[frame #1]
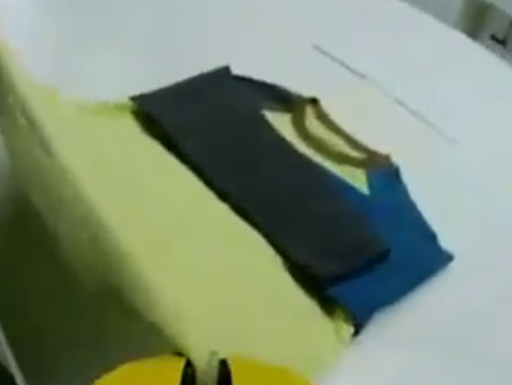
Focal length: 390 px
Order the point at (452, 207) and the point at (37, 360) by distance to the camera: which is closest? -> point at (37, 360)
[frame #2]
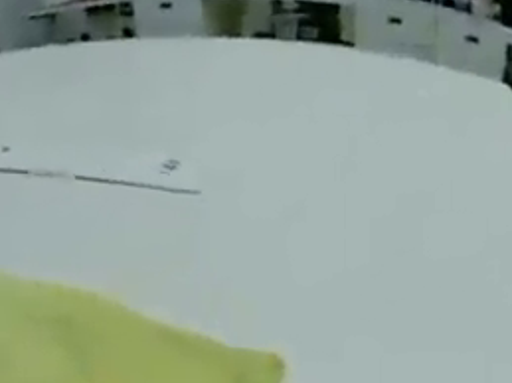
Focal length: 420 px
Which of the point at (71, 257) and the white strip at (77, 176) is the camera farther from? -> white strip at (77, 176)
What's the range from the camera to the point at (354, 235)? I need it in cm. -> 28.9
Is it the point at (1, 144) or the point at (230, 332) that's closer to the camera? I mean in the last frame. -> point at (230, 332)
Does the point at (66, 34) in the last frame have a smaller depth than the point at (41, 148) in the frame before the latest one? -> no
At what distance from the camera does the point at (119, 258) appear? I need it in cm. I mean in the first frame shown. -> 13.9
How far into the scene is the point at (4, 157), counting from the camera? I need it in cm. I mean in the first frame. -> 33.7
